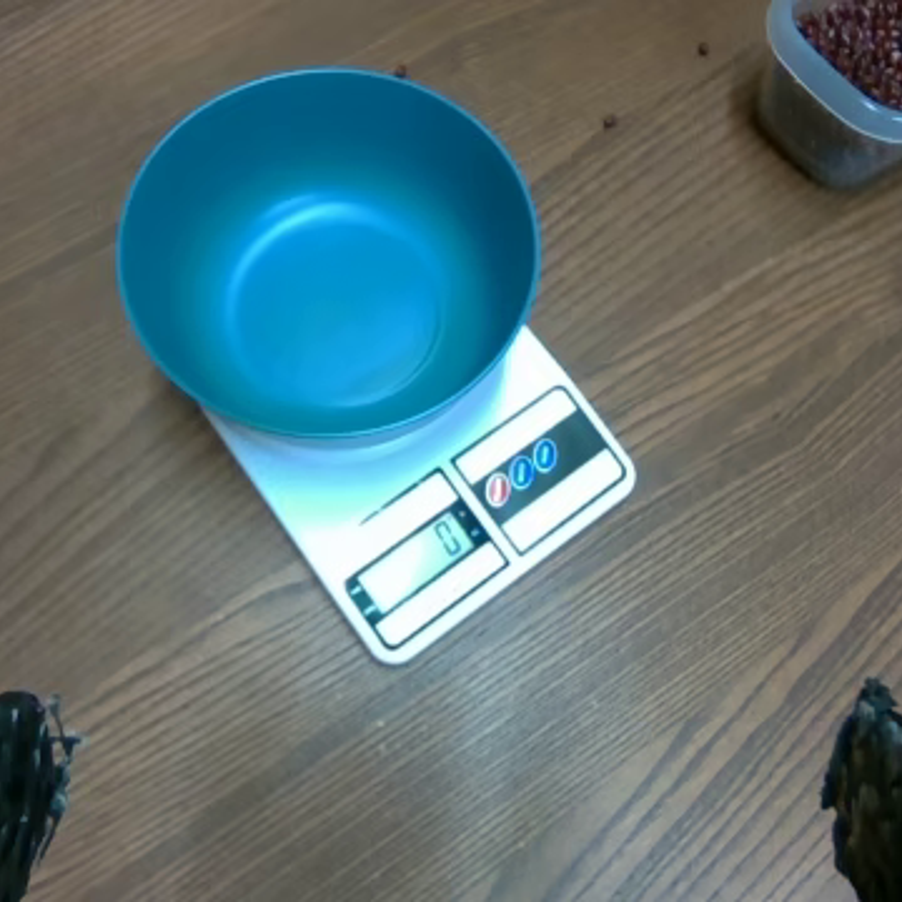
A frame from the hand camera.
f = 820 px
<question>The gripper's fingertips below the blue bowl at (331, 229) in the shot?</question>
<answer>Yes.</answer>
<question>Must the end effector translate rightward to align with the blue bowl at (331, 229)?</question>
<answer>No.</answer>
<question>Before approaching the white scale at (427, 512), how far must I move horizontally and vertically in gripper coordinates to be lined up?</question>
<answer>Left: 12 mm, down: 117 mm.</answer>
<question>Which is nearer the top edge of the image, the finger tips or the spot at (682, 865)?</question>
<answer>The finger tips.</answer>
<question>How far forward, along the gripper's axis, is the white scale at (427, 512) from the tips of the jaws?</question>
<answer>Around 254 mm.</answer>
